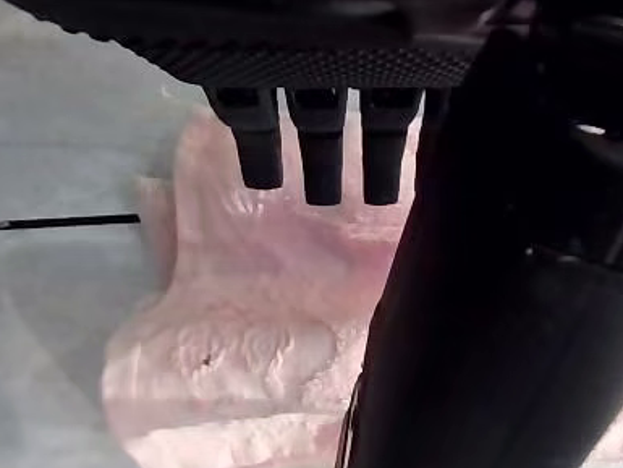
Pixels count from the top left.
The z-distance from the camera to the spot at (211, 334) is 30 cm.
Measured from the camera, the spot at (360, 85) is 8 cm away.
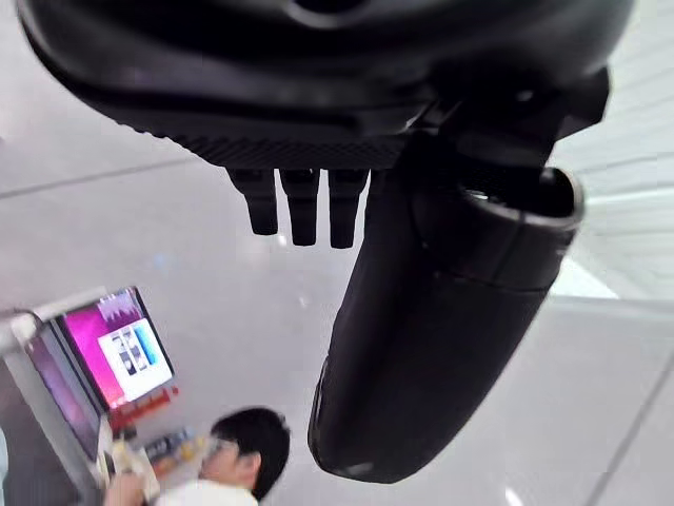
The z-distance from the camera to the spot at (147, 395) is 111 cm.
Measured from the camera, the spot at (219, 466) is 88 cm away.
